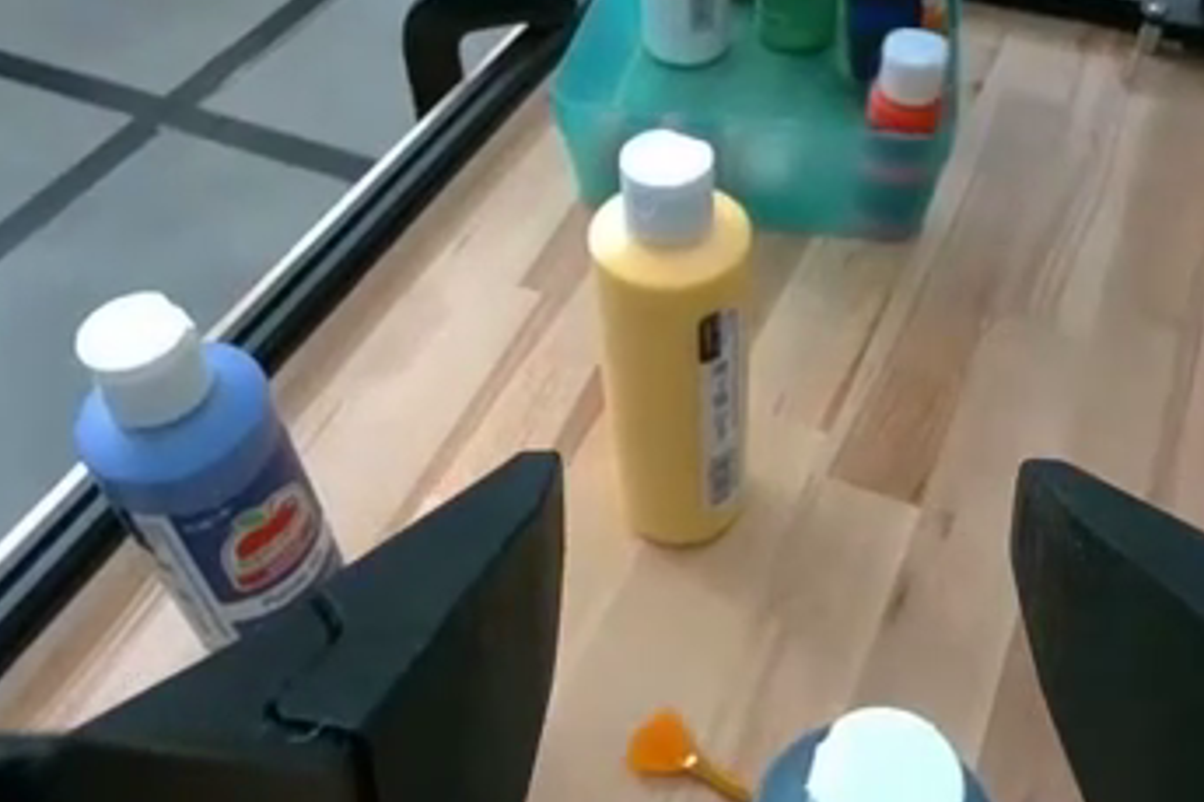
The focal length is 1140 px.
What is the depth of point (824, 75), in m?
0.641
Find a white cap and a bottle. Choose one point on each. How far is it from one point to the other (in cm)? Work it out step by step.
White cap: pixel (887, 782), depth ≈ 19.9 cm
Bottle: pixel (670, 232), depth ≈ 32.5 cm
Difference in the image plane ≈ 11.5 cm
Depth difference = 32.5 - 19.9 = 12.6 cm
Total distance = √(difference in the image plane² + depth difference²) = √(11.5² + 12.6²) = 17.1 cm
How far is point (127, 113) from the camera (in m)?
2.104
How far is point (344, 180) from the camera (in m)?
1.945
